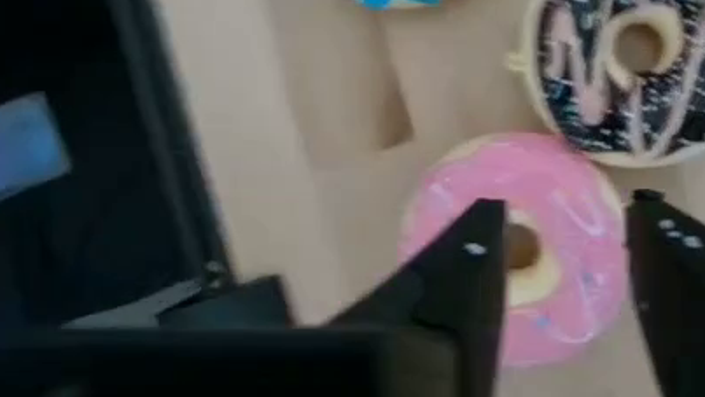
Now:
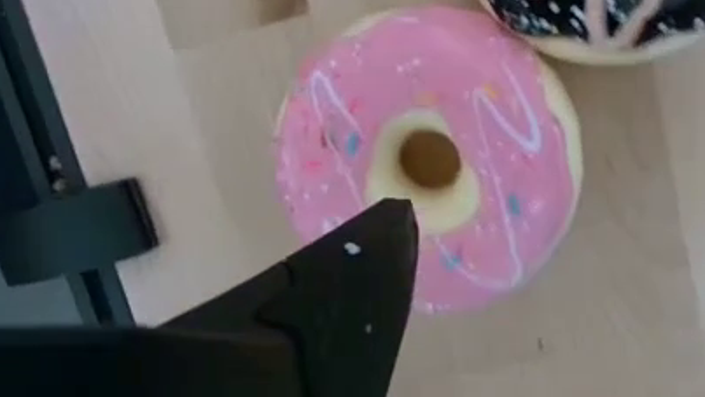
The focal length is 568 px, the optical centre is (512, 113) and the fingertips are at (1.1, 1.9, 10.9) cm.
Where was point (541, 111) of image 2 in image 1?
[601, 205]
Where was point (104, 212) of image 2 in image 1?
[252, 303]
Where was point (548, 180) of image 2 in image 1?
[609, 256]
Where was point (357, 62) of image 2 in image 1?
[465, 177]
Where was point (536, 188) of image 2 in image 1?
[601, 263]
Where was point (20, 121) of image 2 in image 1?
[190, 236]
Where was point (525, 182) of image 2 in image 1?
[592, 259]
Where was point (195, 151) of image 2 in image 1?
[327, 251]
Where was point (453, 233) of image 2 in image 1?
[541, 302]
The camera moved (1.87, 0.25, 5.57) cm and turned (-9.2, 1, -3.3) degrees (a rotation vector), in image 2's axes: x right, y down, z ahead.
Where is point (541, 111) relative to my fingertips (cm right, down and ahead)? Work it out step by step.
In image 1: (601, 205)
Lens distortion: small
Corrected for the turn = (601, 205) rotated by (9.2, -1, 3.3) degrees = (587, 118)
Disparity in x = 587 - 541 = 46 px
Pixels from centre = 587 - 512 = 75 px
Depth = (focal length × move right - pixels from centre × move ahead) / disparity = (568 × 1.87 - 75 × 5.57) / 46 = (1062.16 - 417.75) / 46 = 644.41 / 46 = 14.0 cm
Right of the camera = (x - centre x) × depth / focal length = (541 - 512) × 14.0 / 568 = 0.7 cm
Down from the camera = (y - centre y) × depth / focal length = (111 - 113) × 14.0 / 568 = 0.0 cm
Offset = (right, down, depth) - fingertips = (0.7, 0.0, 14.0) - (1.1, 1.9, 10.9) = (-0.4, -1.9, 3.1) cm
Would closing now pinch that exact spot? no
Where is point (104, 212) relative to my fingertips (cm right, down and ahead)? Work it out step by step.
In image 1: (252, 303)
Lens distortion: small
Corrected for the turn = (252, 303) rotated by (9.2, -1, 3.3) degrees = (242, 192)
Disparity in x = 242 - 104 = 138 px
Pixels from centre = 242 - 512 = -270 px
Depth = (focal length × move right - pixels from centre × move ahead) / disparity = (568 × 1.87 - (-270) × 5.57) / 138 = (1062.16 - (-1503.9)) / 138 = 2566.06 / 138 = 18.6 cm
Right of the camera ≈ -13.6 cm
Down from the camera ≈ 3.3 cm
Offset = (right, down, depth) - fingertips = (-13.6, 3.3, 18.6) - (1.1, 1.9, 10.9) = (-14.7, 1.4, 7.7) cm
Would closing now pinch that exact spot? no
